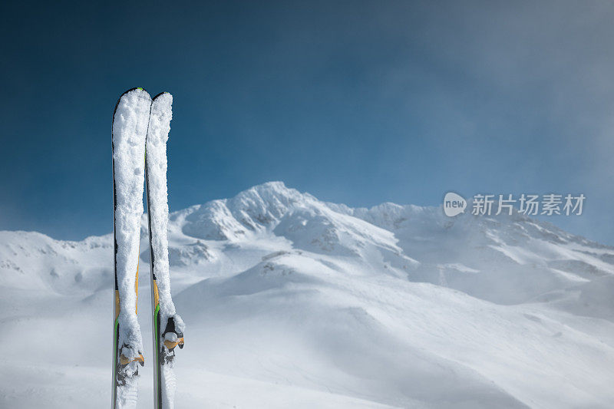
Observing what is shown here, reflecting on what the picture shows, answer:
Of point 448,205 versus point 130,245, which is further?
point 448,205

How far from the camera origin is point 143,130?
513 centimetres

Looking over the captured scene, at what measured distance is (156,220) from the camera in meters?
5.33

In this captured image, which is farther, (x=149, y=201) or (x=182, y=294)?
(x=182, y=294)

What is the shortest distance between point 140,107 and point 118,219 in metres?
1.80

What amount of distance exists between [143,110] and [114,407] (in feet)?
14.3

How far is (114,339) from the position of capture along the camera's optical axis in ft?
14.6

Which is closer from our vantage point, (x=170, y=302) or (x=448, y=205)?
(x=170, y=302)

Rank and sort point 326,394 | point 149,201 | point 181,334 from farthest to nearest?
1. point 326,394
2. point 149,201
3. point 181,334

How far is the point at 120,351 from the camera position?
4.25 m

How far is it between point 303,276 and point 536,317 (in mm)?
23990

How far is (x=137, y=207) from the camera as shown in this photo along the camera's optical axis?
4867 mm

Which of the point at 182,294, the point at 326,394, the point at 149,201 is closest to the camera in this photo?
the point at 149,201

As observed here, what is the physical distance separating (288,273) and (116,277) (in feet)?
109

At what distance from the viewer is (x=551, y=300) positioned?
49.5 m

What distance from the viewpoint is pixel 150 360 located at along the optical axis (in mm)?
18328

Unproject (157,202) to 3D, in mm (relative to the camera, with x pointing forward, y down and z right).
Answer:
(5422, -39, -2523)

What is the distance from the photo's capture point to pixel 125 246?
4.68 m

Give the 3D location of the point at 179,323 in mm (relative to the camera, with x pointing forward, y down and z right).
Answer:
(4387, 1627, -1737)

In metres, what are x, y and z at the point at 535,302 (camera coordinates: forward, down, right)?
(50.53, 15.48, 35.97)

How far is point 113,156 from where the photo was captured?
487 cm

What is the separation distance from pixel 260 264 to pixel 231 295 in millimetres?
7082

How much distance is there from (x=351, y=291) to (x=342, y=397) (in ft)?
69.1
